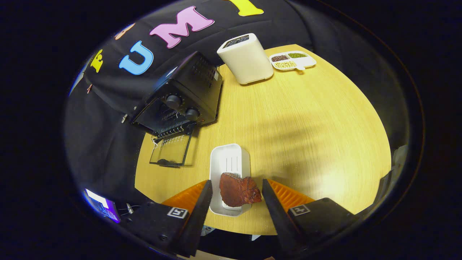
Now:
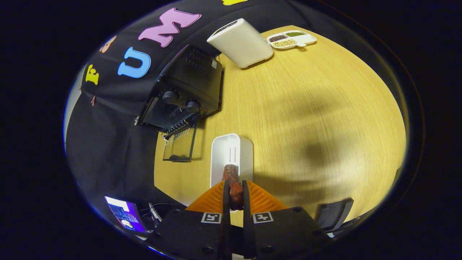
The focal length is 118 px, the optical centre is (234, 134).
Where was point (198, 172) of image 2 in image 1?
[187, 179]
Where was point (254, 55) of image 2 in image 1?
[255, 73]
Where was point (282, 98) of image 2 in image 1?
[276, 117]
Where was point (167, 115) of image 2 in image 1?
[159, 118]
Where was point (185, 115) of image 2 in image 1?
[179, 121]
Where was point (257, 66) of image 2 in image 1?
[256, 85]
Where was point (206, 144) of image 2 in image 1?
[199, 152]
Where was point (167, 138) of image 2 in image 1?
[157, 141]
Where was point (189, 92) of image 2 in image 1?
[191, 99]
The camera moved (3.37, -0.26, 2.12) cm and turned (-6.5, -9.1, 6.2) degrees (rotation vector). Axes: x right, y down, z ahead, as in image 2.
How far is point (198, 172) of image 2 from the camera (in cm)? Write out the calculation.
In image 1: (187, 179)
Lens distortion: too large to triangulate
Estimated depth ~ 33.3 cm
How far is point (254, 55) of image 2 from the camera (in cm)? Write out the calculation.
In image 1: (255, 73)
Lens distortion: too large to triangulate
Estimated depth ~ 25.2 cm
